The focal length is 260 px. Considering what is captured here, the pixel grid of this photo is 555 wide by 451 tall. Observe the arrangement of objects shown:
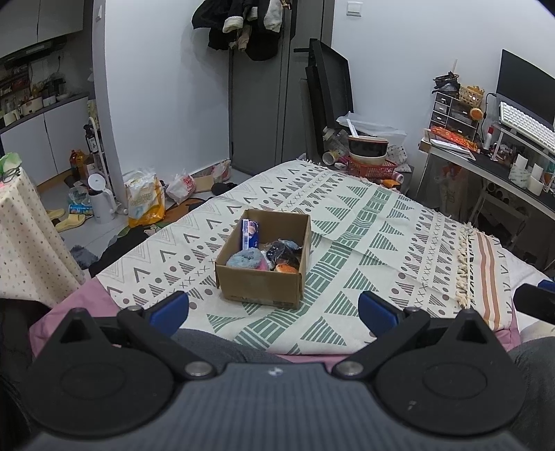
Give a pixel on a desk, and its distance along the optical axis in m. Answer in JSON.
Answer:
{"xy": [486, 163], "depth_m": 0.666}

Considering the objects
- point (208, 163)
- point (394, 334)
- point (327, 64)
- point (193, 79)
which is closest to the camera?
point (394, 334)

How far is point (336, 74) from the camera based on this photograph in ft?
3.422

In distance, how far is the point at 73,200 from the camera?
1.362 m

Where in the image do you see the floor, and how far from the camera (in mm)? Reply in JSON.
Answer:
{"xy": [103, 233], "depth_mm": 1292}

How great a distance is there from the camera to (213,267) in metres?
0.567

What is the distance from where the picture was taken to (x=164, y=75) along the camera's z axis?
1218mm

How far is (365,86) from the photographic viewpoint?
112.7cm

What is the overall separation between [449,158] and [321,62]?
0.627 metres

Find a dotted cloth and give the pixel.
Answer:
(28, 243)

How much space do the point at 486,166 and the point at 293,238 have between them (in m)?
0.718

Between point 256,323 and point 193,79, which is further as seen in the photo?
point 193,79

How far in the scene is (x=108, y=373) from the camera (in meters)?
0.049

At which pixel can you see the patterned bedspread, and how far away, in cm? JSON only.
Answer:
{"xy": [364, 250], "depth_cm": 60.0}

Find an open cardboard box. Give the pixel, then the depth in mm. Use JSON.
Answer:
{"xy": [258, 284], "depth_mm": 446}

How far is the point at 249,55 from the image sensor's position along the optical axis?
1.322m

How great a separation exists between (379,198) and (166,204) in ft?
4.131

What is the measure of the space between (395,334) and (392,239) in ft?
2.069

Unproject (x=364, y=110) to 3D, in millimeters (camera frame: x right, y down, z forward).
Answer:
(472, -634, 1193)

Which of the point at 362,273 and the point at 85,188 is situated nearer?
the point at 362,273

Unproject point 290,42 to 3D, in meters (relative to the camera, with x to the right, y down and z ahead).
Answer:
(0.097, -1.113, 1.228)

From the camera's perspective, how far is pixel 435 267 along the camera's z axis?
1.874 ft
